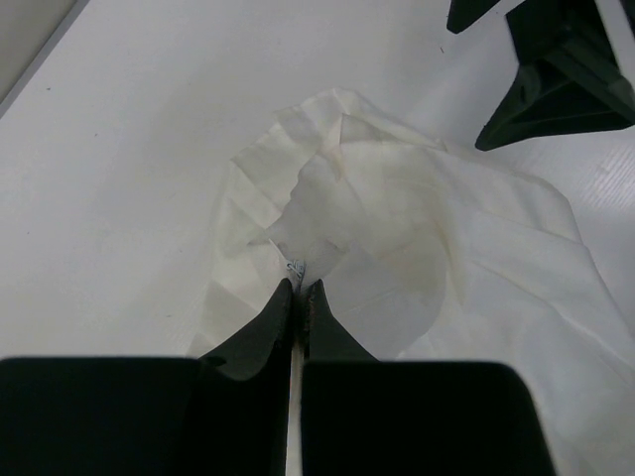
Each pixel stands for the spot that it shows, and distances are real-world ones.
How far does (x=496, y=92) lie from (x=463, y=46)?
58 mm

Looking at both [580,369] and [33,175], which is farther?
[33,175]

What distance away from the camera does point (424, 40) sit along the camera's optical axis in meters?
0.393

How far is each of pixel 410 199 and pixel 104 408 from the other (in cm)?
34.1

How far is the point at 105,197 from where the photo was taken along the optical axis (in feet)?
1.311

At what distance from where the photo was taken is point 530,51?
5.53 inches

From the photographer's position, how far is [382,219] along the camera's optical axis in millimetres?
351

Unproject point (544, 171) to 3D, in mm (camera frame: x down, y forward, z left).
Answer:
(-67, 369, -216)

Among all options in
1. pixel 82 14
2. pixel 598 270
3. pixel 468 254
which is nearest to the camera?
pixel 468 254

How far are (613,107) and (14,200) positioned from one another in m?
0.511

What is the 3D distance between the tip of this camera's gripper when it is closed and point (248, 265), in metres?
0.235

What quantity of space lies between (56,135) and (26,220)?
96 millimetres

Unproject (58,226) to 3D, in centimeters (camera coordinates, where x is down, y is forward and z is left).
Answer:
(-1.6, 40.0, 26.9)

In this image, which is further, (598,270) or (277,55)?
(277,55)

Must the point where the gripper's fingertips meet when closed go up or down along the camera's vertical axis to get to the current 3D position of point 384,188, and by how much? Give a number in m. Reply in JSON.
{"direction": "up", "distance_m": 0.065}

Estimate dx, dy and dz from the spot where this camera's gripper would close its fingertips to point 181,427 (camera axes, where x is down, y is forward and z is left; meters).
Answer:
(-0.002, -0.118, 0.005)

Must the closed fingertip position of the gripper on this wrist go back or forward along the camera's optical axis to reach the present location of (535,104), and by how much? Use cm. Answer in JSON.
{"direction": "forward", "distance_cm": 4.0}

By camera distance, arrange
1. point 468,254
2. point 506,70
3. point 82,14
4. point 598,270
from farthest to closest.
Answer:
point 82,14 > point 506,70 > point 598,270 > point 468,254

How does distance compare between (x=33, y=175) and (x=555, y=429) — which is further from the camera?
(x=33, y=175)

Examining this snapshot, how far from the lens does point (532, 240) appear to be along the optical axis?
327 mm

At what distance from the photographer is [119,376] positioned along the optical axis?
3.3 centimetres

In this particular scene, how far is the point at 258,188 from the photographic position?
388 millimetres

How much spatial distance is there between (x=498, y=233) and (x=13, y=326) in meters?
0.477

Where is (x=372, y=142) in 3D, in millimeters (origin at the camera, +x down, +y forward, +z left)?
(-93, 363, -51)

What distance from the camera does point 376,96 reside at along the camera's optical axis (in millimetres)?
390

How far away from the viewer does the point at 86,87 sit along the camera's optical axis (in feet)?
1.363

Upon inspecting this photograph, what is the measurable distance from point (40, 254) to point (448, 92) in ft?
1.467
